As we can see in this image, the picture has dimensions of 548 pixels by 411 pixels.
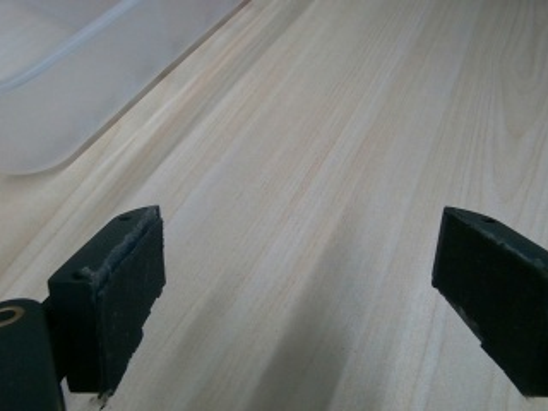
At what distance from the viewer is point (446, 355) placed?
0.132m

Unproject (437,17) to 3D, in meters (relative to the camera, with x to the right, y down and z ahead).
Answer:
(0.103, -0.119, 0.236)

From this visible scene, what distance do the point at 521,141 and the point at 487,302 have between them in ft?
0.486

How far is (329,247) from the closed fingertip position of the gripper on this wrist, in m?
0.038

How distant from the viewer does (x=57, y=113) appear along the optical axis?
0.128 metres

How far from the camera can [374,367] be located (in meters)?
0.127

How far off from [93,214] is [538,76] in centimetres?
24.9

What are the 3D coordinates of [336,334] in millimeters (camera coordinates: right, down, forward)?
(22, 46, 131)

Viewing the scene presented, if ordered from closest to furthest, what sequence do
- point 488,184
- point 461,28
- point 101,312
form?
point 101,312
point 488,184
point 461,28

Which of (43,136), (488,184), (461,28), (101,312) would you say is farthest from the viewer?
(461,28)

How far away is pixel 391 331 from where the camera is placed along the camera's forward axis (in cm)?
13.4

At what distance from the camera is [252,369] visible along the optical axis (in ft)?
0.401

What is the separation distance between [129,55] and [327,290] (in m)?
0.120

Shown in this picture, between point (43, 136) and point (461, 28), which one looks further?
point (461, 28)

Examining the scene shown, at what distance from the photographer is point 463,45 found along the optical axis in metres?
0.224

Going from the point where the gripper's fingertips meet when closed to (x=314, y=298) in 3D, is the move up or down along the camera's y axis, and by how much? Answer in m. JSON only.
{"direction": "down", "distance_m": 0.027}

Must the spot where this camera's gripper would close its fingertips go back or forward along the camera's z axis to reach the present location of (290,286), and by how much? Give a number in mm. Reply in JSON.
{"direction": "forward", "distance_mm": 24}

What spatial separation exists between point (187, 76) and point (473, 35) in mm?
178

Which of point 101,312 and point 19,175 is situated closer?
point 101,312

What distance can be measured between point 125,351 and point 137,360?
5.6 centimetres

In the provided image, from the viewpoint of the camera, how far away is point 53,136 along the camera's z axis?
13.5 centimetres

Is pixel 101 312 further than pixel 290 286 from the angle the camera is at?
No

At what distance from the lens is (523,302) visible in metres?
0.068

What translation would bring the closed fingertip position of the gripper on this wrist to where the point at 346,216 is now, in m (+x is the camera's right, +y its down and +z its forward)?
(0.023, -0.003, 0.041)

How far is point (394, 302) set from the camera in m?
0.139

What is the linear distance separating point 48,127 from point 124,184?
0.110ft

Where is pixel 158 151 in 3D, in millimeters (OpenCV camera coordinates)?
(-50, -23, 160)
